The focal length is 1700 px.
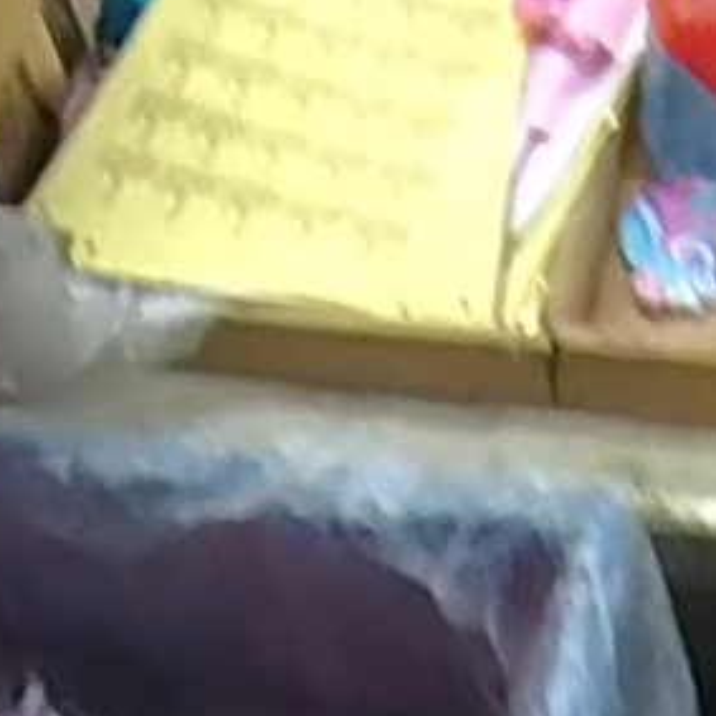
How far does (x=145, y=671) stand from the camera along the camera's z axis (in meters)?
0.986

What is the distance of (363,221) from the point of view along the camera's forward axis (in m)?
0.919

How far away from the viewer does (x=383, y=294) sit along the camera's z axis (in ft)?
2.881

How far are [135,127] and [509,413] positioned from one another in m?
0.257

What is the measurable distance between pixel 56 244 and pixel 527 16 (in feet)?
1.042

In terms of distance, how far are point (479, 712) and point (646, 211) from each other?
298mm

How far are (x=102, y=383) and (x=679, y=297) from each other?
304 mm

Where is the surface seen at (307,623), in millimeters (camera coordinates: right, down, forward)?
(-27, 141, 908)

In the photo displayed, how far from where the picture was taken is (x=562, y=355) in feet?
2.771

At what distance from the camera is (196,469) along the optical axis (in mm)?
836

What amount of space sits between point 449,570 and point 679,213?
0.910 ft

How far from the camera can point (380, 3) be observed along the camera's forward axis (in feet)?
3.391

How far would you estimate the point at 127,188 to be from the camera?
92.1cm

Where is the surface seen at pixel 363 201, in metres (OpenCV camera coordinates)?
(0.004, -0.083, 0.932)

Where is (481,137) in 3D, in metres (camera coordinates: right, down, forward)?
(0.070, -0.122, 0.968)

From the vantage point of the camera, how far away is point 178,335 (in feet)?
2.857

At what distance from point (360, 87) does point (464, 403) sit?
0.705 ft

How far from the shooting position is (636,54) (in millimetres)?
963
